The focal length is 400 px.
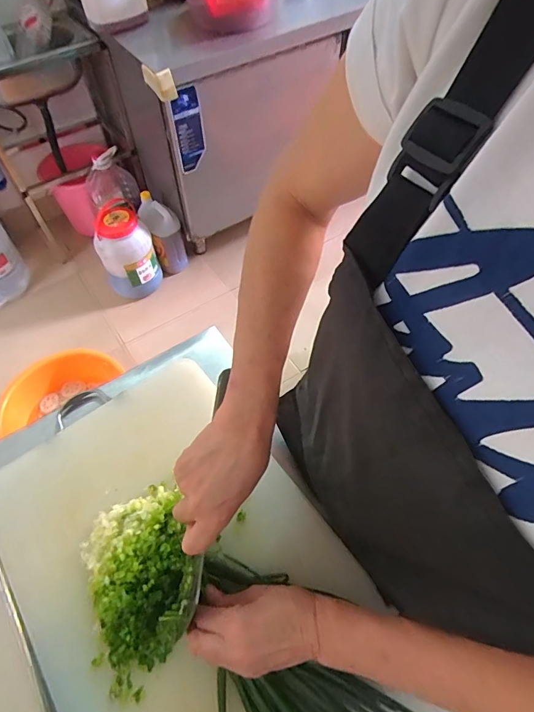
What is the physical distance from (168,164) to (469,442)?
1693 millimetres

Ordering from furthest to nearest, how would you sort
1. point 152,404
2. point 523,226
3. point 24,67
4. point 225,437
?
point 24,67 > point 152,404 > point 225,437 > point 523,226

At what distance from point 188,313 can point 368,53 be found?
1.480 meters

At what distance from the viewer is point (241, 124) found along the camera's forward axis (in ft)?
4.639

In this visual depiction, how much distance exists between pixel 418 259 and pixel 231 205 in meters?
1.563

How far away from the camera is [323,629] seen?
331 millimetres

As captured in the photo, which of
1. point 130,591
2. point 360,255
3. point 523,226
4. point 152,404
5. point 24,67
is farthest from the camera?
point 24,67

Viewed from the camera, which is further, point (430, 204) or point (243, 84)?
point (243, 84)

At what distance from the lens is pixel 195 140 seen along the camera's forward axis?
1.318 metres

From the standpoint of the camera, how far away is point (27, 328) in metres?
1.563

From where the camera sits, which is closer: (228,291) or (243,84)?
(243,84)

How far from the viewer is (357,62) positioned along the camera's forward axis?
0.736 ft

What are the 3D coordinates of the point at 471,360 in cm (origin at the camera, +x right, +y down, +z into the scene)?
(7.7, 0.2, 15.6)

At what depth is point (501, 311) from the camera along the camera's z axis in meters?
0.149

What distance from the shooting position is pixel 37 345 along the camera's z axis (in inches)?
58.02

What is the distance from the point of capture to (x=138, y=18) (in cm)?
125.9

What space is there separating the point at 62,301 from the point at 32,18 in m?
0.990

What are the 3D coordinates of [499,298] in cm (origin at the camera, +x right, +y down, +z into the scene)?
(8.3, -2.0, 14.9)

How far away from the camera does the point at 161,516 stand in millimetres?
440

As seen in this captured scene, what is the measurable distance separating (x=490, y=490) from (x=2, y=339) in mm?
1701

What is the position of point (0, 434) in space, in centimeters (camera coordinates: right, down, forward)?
(-86.0, 25.3, 126.0)

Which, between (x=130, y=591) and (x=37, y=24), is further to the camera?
(x=37, y=24)

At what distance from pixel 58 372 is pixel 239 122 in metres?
1.069
